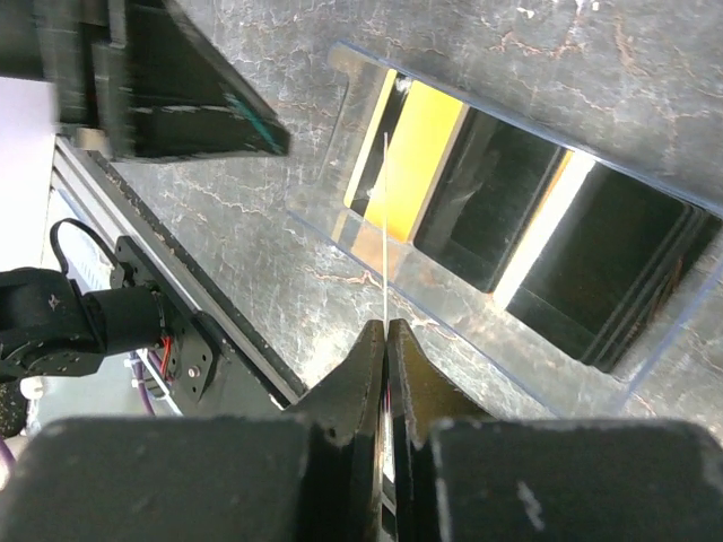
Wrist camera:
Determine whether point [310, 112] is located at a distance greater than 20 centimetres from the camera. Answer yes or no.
Yes.

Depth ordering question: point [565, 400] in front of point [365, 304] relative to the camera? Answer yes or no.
Yes.

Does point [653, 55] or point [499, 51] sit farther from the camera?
Point [499, 51].

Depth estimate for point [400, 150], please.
29.7 centimetres.

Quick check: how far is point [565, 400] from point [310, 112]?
24.8 centimetres.

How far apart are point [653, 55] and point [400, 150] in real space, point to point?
14.1 centimetres.

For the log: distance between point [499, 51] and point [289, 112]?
16.5 centimetres.

